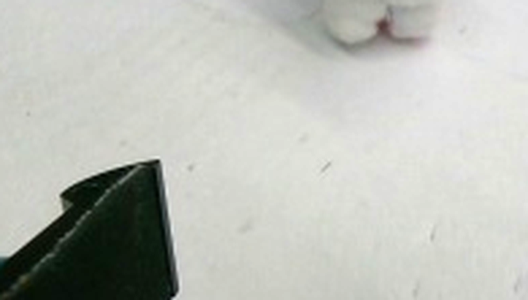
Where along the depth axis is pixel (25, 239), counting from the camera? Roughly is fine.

193 mm

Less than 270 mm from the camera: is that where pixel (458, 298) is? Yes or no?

yes

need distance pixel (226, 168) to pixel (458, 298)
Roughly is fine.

86 mm

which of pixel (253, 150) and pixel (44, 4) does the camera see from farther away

pixel (44, 4)

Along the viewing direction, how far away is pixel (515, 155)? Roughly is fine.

183 mm

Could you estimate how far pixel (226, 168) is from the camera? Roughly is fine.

199 mm

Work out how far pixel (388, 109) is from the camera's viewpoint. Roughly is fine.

206 mm

